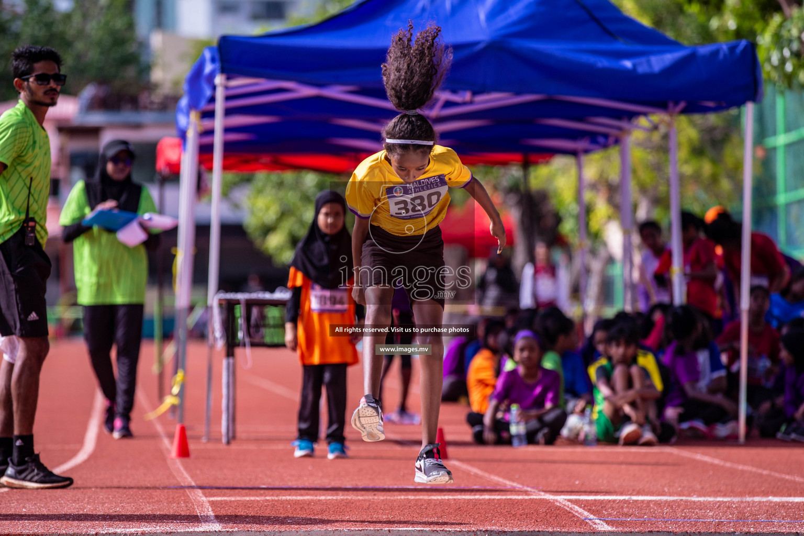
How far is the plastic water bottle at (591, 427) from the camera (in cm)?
1604.7
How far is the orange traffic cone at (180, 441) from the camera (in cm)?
1386.7
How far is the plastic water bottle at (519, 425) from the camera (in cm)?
1593.7
